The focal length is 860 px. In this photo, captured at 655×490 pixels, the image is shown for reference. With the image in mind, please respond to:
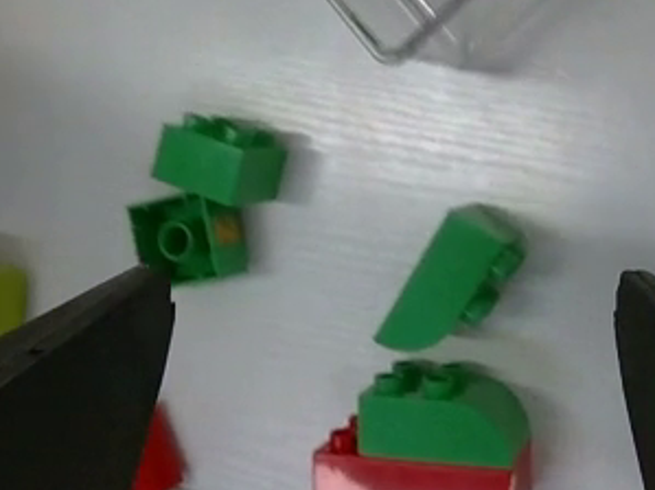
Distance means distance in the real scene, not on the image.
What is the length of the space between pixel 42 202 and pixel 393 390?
16.7 cm

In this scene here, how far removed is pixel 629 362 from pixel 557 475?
0.499ft

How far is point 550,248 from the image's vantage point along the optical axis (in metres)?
0.269

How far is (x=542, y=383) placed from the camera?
275mm

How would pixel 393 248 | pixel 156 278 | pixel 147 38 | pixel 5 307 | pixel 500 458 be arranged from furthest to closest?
1. pixel 5 307
2. pixel 147 38
3. pixel 393 248
4. pixel 500 458
5. pixel 156 278

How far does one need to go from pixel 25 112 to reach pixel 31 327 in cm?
25.3

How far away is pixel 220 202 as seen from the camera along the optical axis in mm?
281

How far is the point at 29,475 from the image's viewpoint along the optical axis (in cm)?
10.5

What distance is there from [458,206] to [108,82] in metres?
0.148

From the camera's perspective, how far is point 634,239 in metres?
0.259

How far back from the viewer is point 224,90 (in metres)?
0.312

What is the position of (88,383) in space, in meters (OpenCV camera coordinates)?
(-0.032, 0.019, 0.121)

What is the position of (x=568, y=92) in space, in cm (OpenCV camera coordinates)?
(7.6, -4.8, 26.2)

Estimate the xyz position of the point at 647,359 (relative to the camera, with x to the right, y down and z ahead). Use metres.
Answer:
(0.047, 0.017, 0.125)

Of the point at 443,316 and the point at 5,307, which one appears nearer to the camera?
the point at 443,316

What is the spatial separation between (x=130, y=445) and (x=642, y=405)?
0.079 meters

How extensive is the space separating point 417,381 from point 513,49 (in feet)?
0.362

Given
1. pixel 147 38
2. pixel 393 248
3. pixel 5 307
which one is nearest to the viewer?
pixel 393 248

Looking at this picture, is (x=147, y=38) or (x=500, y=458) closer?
(x=500, y=458)

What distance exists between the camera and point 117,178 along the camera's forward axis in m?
0.334

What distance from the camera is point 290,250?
307 millimetres

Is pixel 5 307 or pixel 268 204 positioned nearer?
pixel 268 204

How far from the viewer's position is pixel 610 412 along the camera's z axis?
267mm
